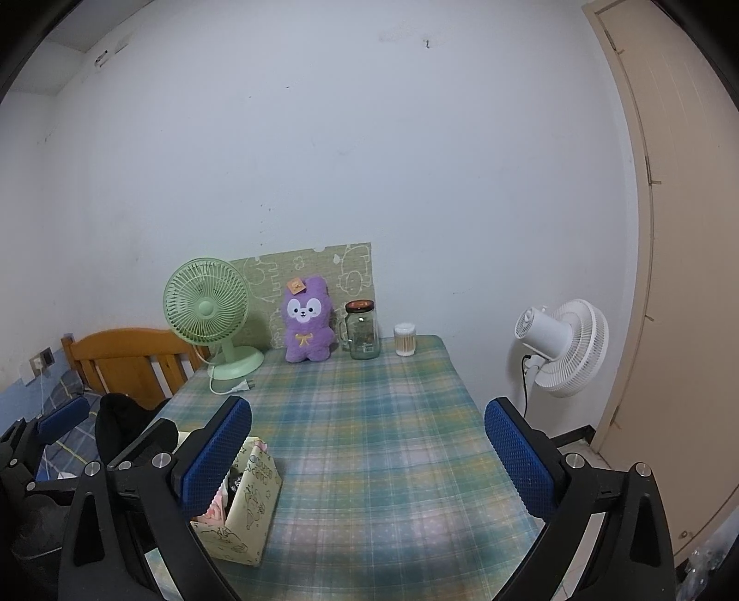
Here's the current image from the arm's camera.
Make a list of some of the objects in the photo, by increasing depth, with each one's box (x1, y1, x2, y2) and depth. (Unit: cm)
- floral storage box: [191, 437, 282, 566], 21.1 cm
- green desk fan: [163, 258, 264, 380], 56.4 cm
- white fan: [515, 299, 609, 399], 62.4 cm
- cotton swab container: [394, 323, 416, 356], 70.2 cm
- glass mason jar: [342, 300, 381, 360], 70.9 cm
- purple plush toy: [281, 276, 336, 362], 71.5 cm

